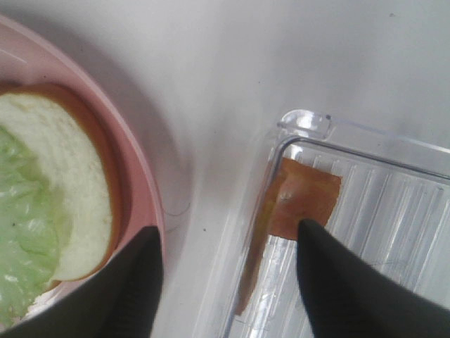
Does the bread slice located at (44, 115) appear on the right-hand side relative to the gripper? Nope
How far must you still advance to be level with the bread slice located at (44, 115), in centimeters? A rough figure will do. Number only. 5
